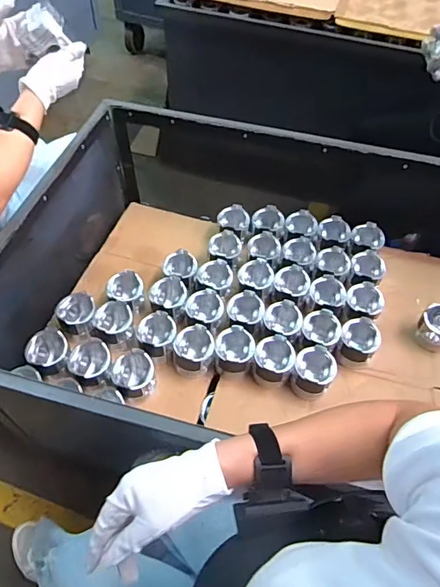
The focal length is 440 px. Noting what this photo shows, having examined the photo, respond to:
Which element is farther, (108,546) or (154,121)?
(154,121)

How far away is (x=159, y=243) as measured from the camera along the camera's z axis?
119.0 centimetres

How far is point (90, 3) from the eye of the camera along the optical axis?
2.08m

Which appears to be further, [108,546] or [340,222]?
[340,222]

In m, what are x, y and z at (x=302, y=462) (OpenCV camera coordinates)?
(0.079, 0.161, 0.422)

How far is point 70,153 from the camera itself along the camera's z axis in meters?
0.95

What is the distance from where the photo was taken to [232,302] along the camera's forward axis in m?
0.98

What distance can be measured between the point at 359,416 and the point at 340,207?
120.2cm

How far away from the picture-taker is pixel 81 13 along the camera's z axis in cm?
203.5

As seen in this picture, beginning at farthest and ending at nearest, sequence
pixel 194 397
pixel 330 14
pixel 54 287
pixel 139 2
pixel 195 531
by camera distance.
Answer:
pixel 139 2 → pixel 330 14 → pixel 54 287 → pixel 194 397 → pixel 195 531

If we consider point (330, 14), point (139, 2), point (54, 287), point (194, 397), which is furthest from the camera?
point (139, 2)

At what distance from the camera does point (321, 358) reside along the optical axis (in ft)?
3.06

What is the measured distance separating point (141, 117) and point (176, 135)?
695mm

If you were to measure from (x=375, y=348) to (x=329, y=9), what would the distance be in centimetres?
108.7

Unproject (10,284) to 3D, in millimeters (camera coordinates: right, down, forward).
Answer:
(-493, -20, 1038)

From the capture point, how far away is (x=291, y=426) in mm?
434

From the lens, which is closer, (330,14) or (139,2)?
(330,14)

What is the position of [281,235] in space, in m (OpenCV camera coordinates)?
(0.159, -0.148, 1.134)

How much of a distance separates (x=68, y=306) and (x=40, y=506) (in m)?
0.56

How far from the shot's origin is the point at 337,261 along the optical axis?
1047mm

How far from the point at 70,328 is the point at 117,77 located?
1605 millimetres

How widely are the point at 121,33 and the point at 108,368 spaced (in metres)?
2.21

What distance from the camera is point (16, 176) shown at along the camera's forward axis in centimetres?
74.1
